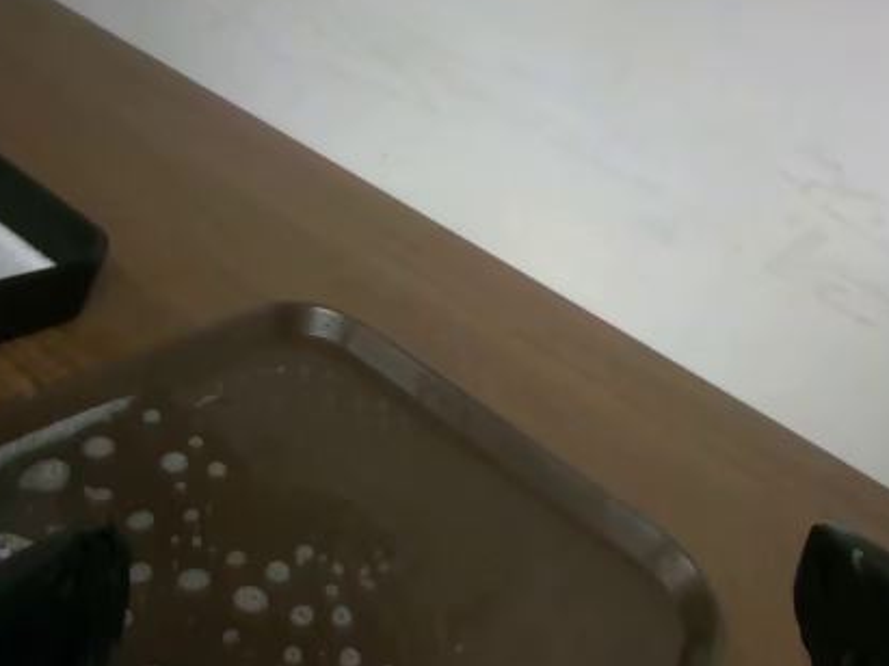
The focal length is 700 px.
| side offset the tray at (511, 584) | 2.4 cm right. |
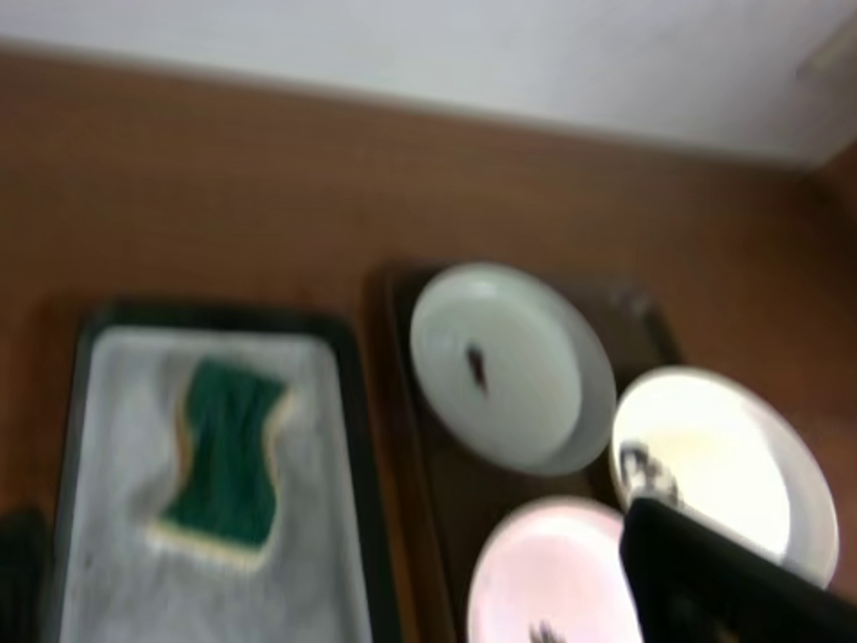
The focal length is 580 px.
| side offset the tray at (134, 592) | 11.7 cm left. |
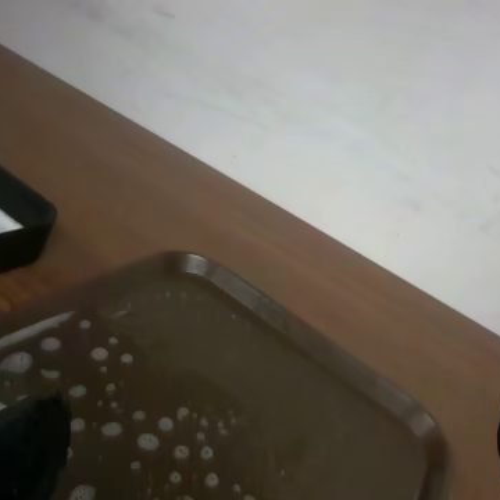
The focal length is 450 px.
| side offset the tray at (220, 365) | 5.0 cm left. |
